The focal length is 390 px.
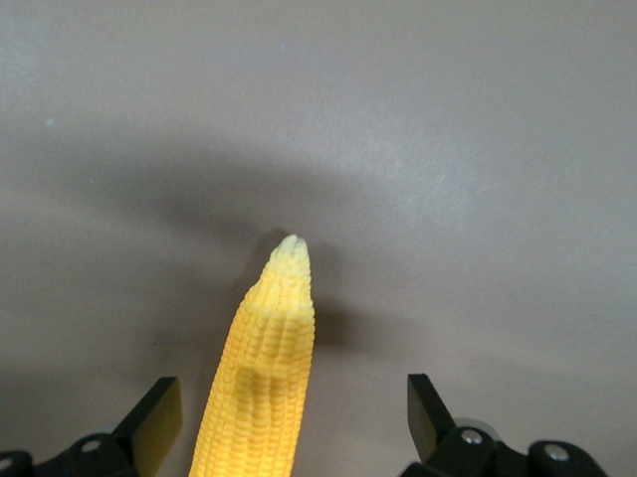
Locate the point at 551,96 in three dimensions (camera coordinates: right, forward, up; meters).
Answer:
(0.113, 0.187, 0.070)

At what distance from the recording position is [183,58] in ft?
0.60

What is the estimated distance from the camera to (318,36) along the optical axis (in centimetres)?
18.2

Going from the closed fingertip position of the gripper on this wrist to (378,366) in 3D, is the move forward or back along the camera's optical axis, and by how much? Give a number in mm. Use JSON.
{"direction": "forward", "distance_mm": 45}

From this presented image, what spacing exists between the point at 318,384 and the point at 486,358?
0.09m

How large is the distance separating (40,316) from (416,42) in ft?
0.78

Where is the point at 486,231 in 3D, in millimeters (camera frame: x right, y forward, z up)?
(85, 198, 5)

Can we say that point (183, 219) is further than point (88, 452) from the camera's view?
Yes

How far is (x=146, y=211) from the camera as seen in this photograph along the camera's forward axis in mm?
195

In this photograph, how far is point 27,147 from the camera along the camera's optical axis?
189 mm

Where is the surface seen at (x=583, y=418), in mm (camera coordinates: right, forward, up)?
(148, 215, -101)

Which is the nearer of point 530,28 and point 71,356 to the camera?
point 530,28

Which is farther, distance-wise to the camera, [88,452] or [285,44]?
[285,44]

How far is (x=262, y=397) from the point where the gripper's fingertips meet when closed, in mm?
18

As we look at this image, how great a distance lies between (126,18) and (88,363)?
0.18 m

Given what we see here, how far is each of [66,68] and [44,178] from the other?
55 millimetres

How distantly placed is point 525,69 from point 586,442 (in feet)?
0.68

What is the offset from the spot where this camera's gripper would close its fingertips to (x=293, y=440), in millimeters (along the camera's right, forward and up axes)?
(-2, 14, -34)

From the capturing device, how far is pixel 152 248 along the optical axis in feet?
0.65

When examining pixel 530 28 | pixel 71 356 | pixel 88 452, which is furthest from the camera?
pixel 71 356

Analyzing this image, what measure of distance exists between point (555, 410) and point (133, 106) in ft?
0.91

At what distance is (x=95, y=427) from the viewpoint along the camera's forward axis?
214 mm

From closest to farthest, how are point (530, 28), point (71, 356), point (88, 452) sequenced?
1. point (88, 452)
2. point (530, 28)
3. point (71, 356)

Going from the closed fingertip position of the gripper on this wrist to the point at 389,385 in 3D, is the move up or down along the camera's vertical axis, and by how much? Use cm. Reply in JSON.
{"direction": "down", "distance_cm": 2.0}

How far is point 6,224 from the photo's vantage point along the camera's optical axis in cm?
19.5

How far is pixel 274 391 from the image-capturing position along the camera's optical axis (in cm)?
16.8

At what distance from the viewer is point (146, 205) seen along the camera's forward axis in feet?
0.64
